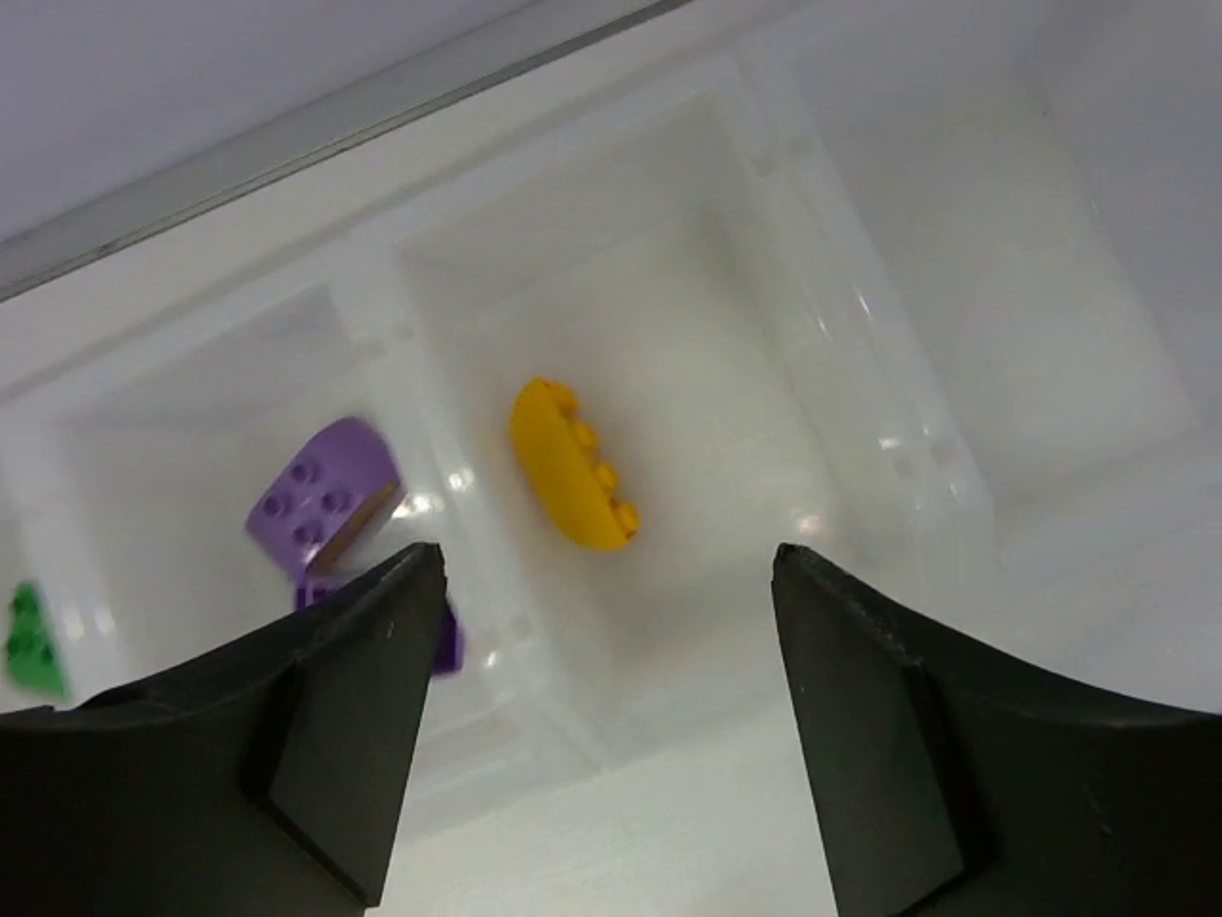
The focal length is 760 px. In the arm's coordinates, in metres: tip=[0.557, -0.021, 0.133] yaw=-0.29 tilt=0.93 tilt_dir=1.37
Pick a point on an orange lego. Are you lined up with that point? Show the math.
Orange lego: at (575, 486)
Spot straight below the gripper: (653, 536)
Error right in the picture ≈ -0.023 m
Error up in the picture ≈ 0.017 m
Picture right, in the arm's axes = (cos(yaw), sin(yaw)) = (cos(-0.29), sin(-0.29)) = (0.958, -0.286)
Picture up, in the arm's axes = (-sin(yaw), cos(yaw)) = (0.286, 0.958)
Move = error right × picture right + error up × picture up = -0.023 × (0.958, -0.286) + 0.017 × (0.286, 0.958) = (-0.017, 0.023) m
Target = tip + move = (0.557, -0.021) + (-0.017, 0.023) = (0.540, 0.002) m
Distance to move = √((-0.017)² + 0.023²) = 0.029 m
Lined up (within 0.02 m)? 0.029 ≥ 0.02, so no
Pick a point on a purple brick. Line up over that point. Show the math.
Purple brick: at (340, 478)
Spot straight below the gripper: (653, 536)
Error right in the picture ≈ -0.112 m
Error up in the picture ≈ 0.022 m
Picture right, in the arm's axes = (cos(yaw), sin(yaw)) = (cos(-0.29), sin(-0.29)) = (0.958, -0.286)
Picture up, in the arm's axes = (-sin(yaw), cos(yaw)) = (0.286, 0.958)
Move = error right × picture right + error up × picture up = -0.112 × (0.958, -0.286) + 0.022 × (0.286, 0.958) = (-0.101, 0.053) m
Target = tip + move = (0.557, -0.021) + (-0.101, 0.053) = (0.456, 0.032) m
Distance to move = √((-0.101)² + 0.053²) = 0.114 m
Lined up already (within 0.02 m)? 0.114 ≥ 0.02, so no
